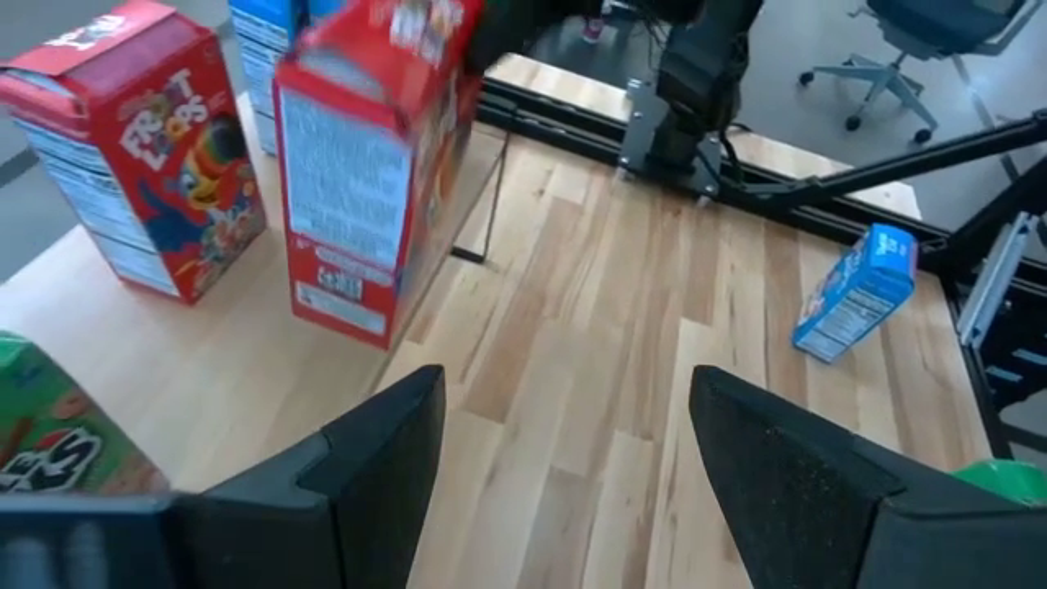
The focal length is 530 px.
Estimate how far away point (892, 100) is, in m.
2.839
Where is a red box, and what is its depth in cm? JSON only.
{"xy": [118, 97], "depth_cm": 19.9}
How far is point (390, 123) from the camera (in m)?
0.132
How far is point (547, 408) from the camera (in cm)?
44.8
